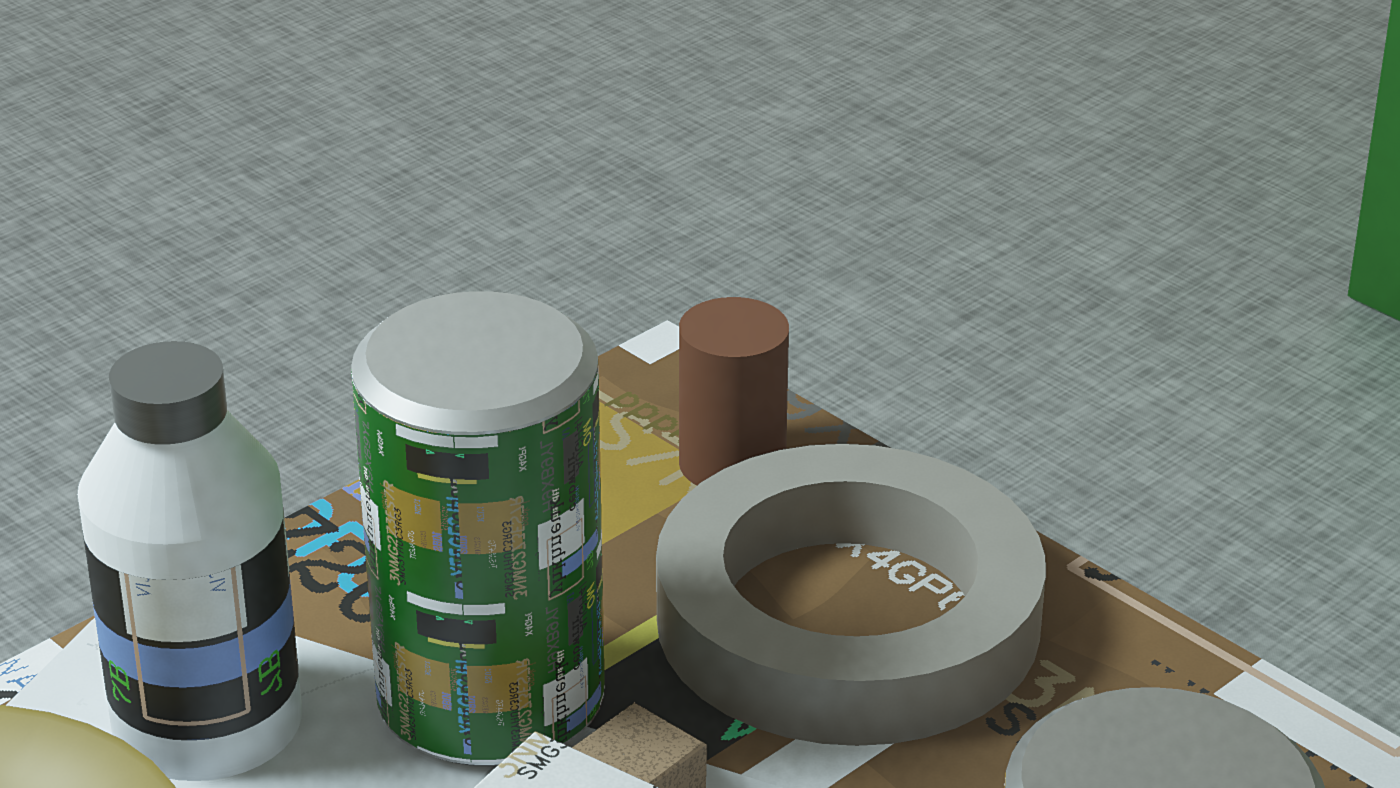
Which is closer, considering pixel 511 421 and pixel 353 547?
pixel 511 421

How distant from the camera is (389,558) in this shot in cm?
79.9

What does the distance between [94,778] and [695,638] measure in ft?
0.570

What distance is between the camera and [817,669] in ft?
2.737

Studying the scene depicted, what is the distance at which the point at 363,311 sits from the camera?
2.390 metres

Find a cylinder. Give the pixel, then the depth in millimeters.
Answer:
[731,384], 921 millimeters

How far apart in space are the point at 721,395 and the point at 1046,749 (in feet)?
0.614

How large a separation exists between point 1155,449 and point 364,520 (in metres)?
1.491

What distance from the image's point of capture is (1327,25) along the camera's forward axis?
2.815 m

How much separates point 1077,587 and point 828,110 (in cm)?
179.6

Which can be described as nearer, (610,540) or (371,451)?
(371,451)

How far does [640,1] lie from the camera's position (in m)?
2.852

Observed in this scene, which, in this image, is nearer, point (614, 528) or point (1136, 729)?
point (1136, 729)

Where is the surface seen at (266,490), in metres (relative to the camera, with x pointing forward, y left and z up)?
(0.796, 0.117, -0.026)

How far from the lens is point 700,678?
0.857m

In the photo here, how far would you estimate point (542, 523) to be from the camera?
2.581 ft

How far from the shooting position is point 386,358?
2.573ft

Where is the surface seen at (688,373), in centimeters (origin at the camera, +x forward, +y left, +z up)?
(92.7, 0.4, 0.6)
